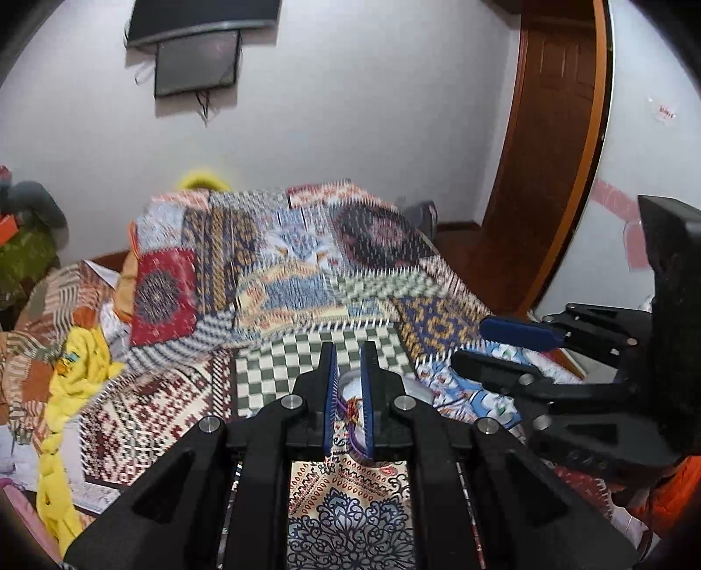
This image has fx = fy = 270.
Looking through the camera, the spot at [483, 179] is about 75 inches away.
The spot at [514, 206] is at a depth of 67 inches.
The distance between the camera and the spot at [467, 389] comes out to 11 inches.
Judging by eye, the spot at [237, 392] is 10 inches from the camera.
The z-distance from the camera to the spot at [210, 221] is 22 inches.
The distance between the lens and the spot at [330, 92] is 45 inches.
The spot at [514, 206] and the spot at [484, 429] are 83 inches apart.
